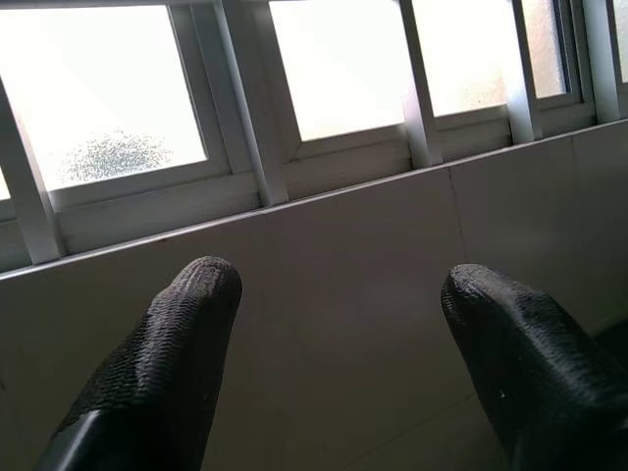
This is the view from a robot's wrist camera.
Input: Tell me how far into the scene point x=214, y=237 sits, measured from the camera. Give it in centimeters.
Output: roughly 28.7 centimeters
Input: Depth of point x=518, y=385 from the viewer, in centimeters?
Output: roughly 6.8 centimeters
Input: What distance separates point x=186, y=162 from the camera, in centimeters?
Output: roughly 37.3 centimeters
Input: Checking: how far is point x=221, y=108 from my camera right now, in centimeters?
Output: roughly 37.0 centimeters
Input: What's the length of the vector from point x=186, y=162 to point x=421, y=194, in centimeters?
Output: roughly 22.1 centimeters
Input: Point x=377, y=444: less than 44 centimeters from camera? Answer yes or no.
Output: yes
